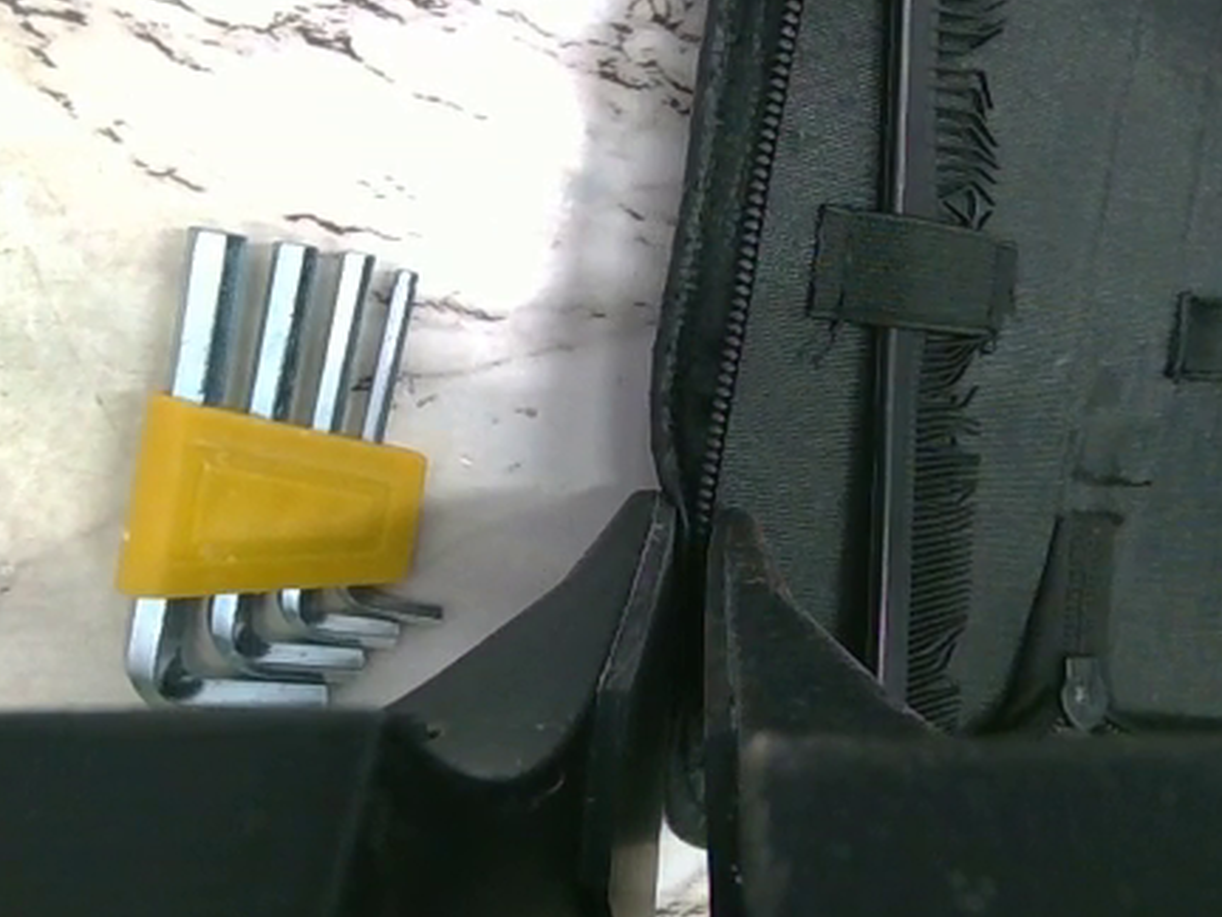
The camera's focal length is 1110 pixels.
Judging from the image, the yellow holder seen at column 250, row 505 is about 3 cm long.
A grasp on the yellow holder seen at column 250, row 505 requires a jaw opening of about 2 cm.
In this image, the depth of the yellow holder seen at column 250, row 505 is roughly 13 cm.
